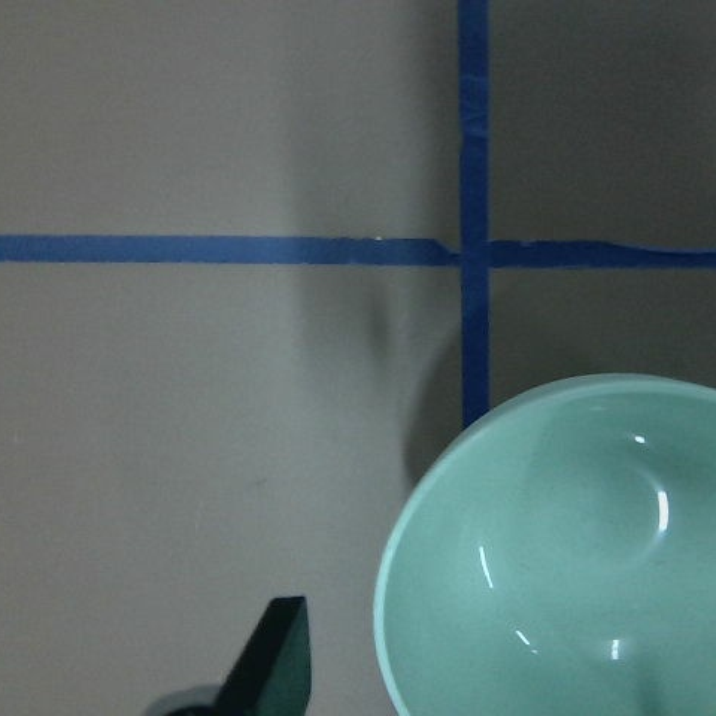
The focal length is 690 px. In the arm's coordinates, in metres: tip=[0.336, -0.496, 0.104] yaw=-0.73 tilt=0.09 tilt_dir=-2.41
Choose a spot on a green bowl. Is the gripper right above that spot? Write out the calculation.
Green bowl: at (569, 555)
Where the gripper would land: (501, 478)
Offset right in the picture ≈ 0.025 m
Offset up in the picture ≈ -0.034 m
Picture right, in the arm's axes = (cos(yaw), sin(yaw)) = (cos(-0.73), sin(-0.73)) = (0.745, -0.667)
Picture up, in the arm's axes = (-sin(yaw), cos(yaw)) = (0.667, 0.745)
Move = offset right × picture right + offset up × picture up = 0.025 × (0.745, -0.667) + (-0.034) × (0.667, 0.745) = (-0.004, -0.042) m
Target = tip + move = (0.336, -0.496) + (-0.004, -0.042) = (0.332, -0.538) m
Distance to move = √((-0.004)² + (-0.042)²) = 0.042 m
Lined up (within 0.02 m)? 0.042 ≥ 0.02, so no
